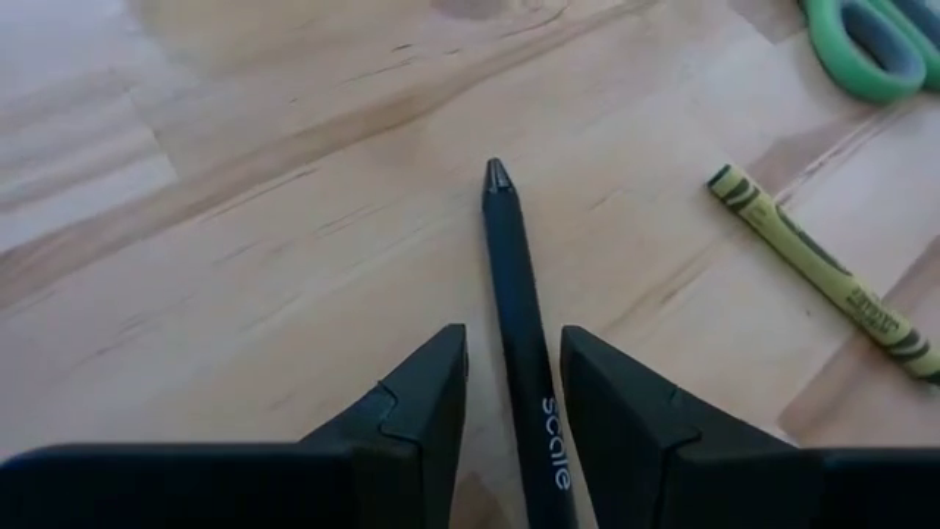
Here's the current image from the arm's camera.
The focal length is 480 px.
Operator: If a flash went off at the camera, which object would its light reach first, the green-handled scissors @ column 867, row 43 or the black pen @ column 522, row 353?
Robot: The black pen
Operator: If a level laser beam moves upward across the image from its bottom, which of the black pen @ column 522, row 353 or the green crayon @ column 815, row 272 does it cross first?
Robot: The black pen
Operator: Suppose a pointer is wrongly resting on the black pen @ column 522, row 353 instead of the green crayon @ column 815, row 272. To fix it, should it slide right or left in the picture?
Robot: Right
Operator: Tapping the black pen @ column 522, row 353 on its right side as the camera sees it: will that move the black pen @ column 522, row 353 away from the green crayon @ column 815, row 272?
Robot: Yes
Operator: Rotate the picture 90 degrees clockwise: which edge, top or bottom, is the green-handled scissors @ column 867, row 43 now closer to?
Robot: Bottom
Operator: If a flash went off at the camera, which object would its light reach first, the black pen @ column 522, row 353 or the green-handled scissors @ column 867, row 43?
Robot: The black pen
